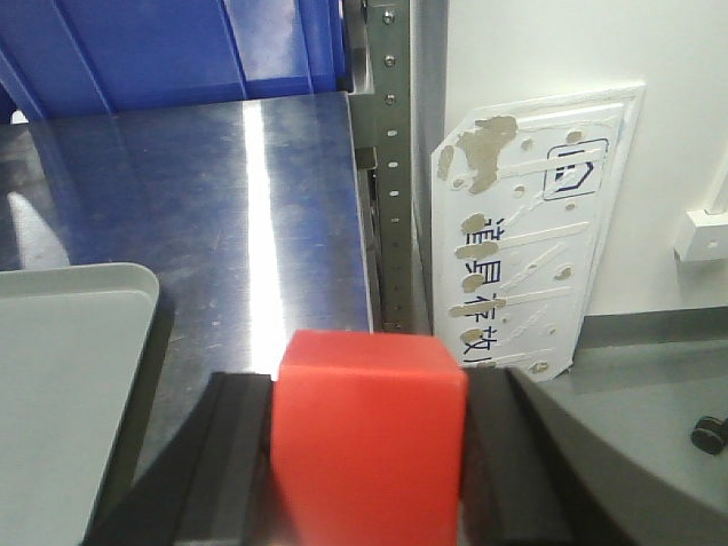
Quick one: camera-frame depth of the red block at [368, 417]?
94 millimetres
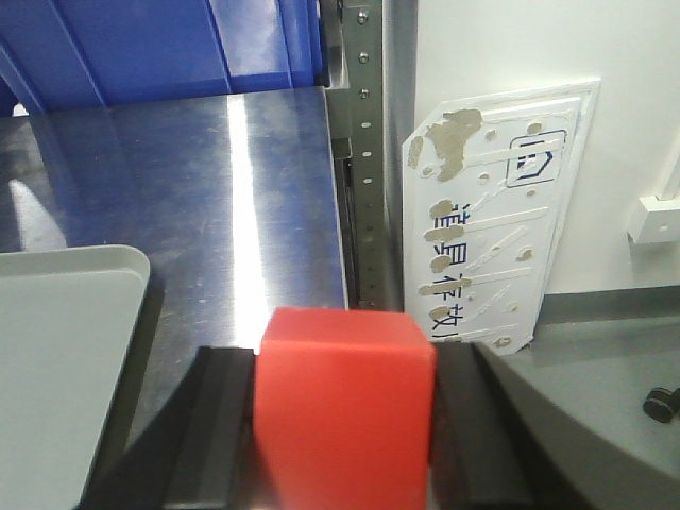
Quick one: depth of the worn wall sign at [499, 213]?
923 millimetres
